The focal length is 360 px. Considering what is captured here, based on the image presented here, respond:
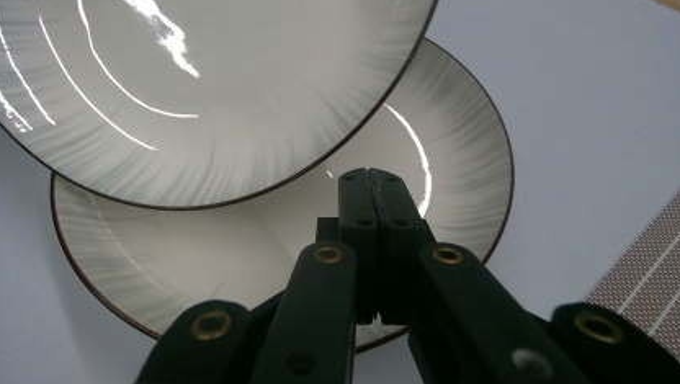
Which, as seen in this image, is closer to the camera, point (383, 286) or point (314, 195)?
point (383, 286)

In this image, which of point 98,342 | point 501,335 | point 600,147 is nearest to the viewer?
point 501,335

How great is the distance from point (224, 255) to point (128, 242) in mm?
37

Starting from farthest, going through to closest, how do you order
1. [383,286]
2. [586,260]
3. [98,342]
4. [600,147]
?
[600,147] → [586,260] → [98,342] → [383,286]

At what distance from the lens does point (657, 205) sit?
7.32 inches

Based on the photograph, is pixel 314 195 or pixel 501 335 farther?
pixel 314 195

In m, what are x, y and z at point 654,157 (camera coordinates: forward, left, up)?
(0.204, -0.182, 0.020)

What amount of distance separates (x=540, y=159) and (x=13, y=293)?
0.254 m

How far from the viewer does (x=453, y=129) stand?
0.169 metres

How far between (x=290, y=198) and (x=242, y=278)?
42 mm

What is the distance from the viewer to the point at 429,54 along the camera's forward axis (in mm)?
179

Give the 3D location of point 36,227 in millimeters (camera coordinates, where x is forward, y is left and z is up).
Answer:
(153, 132, -16)

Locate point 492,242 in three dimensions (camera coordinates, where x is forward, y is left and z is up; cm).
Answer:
(12.2, -5.3, -1.7)

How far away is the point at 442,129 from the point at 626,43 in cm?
20.9

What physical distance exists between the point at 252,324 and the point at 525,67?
256 mm

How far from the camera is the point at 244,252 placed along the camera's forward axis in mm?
149

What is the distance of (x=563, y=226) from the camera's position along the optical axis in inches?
6.91

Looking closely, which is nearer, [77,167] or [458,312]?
[458,312]

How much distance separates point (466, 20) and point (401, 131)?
0.487ft

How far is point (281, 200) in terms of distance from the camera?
16.4 cm

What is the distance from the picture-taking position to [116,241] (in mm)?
135

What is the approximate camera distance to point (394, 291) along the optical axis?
0.079 m

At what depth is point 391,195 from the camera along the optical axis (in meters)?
0.093
